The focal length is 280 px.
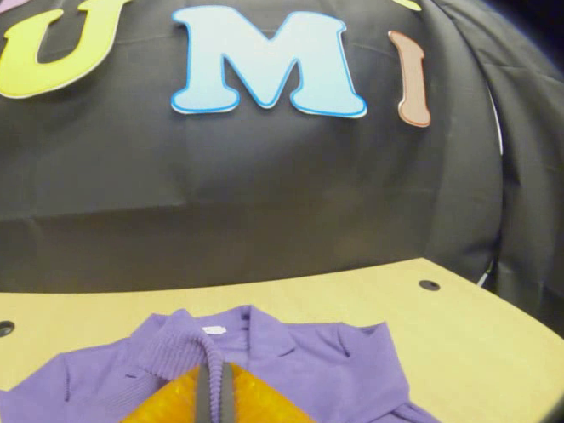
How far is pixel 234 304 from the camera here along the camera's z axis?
18.05 inches

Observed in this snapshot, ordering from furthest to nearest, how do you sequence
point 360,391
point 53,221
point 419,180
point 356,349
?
point 419,180
point 53,221
point 356,349
point 360,391

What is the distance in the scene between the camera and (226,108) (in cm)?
46.6

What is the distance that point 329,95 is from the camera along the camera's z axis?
518 mm

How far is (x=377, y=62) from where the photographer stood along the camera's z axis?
0.546 meters

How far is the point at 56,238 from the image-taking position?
396 mm

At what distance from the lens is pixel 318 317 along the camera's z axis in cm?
42.7

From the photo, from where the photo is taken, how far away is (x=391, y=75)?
563 mm

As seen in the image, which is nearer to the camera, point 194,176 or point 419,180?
point 194,176

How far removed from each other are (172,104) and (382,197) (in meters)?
0.500

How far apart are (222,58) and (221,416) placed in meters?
0.575

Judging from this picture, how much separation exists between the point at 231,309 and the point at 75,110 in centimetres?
51.1

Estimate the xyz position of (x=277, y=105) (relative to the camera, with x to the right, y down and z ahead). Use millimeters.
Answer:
(3, -234, 494)

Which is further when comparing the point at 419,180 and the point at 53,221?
the point at 419,180

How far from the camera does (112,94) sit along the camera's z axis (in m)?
0.390

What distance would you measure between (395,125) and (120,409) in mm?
764

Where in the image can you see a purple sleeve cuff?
(179,346)

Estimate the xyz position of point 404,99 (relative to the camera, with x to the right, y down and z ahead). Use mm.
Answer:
(321, -316, 576)
